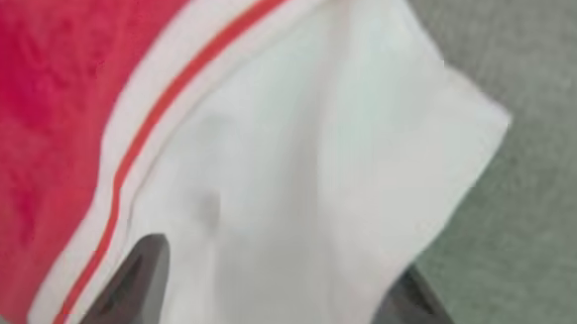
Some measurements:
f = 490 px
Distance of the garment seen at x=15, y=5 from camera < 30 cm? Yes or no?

yes

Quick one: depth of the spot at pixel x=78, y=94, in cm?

14.4 cm

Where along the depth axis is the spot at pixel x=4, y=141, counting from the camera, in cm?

14.8 cm

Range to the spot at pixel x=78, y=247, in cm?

14.7 cm

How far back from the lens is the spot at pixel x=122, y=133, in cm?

13.8 cm

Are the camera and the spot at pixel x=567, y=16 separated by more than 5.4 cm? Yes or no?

yes

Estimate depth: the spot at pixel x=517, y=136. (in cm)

12.6 cm

